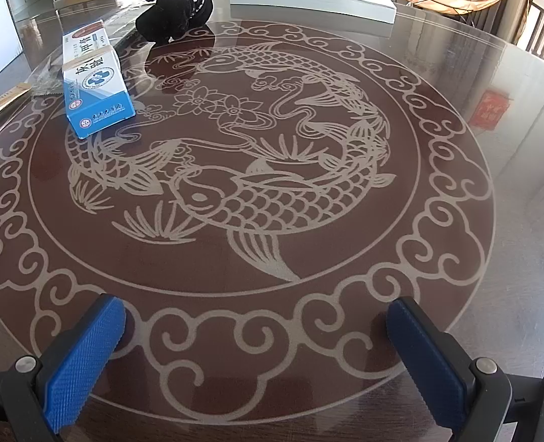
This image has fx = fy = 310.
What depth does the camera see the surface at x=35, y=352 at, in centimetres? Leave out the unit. 9.6
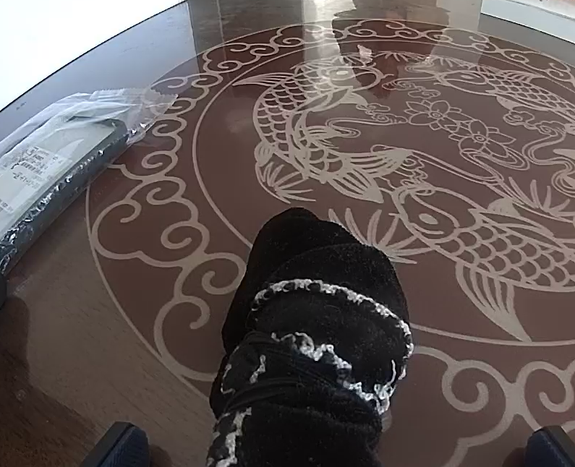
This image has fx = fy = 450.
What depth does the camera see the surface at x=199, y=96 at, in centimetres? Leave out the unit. 24.9
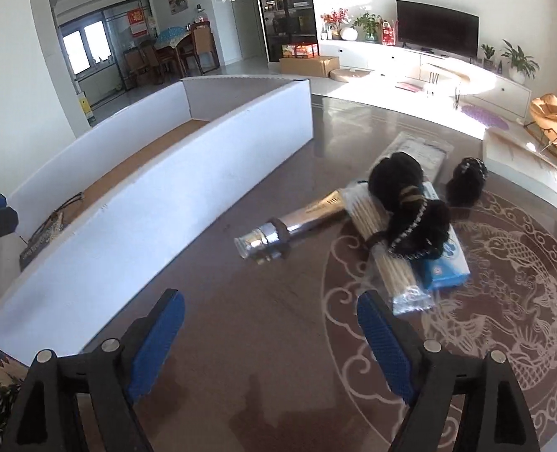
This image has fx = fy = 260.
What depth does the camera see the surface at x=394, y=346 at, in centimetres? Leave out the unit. 7.2
